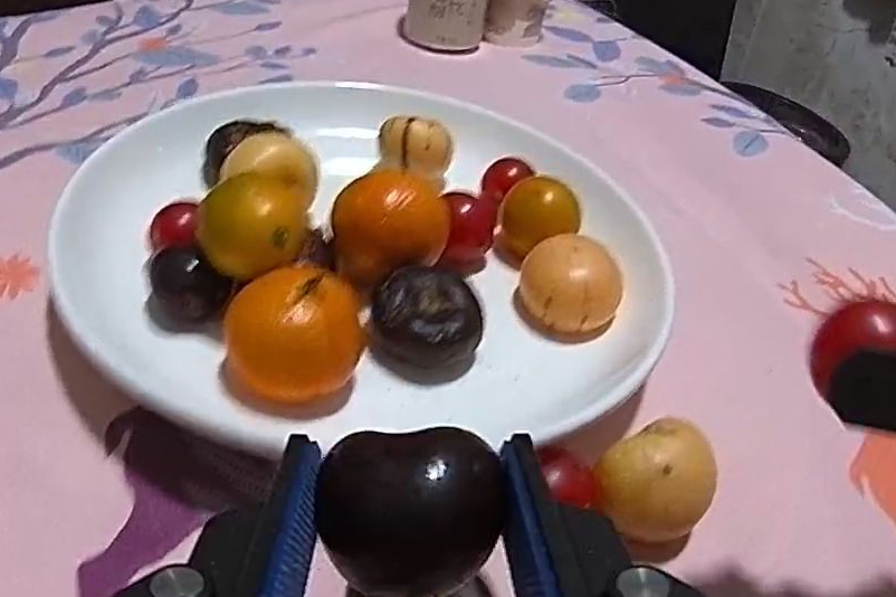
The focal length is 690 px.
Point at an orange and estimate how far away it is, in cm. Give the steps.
Pixel: (295, 340)
Edges: (278, 268), (306, 401)
Apparent size = sqrt((306 - 278)^2 + (401 - 268)^2) = 136 px
Real size: about 4.3 cm
Depth = focal length * real size / apparent size = 690 * 4.3 / 136 = 21.8 cm
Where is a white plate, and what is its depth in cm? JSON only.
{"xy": [537, 386], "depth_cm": 24.9}
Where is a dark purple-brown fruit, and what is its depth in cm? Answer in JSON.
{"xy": [413, 511], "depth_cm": 10.7}
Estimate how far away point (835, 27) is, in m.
1.343
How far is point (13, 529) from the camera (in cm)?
18.0
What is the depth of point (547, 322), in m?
0.268
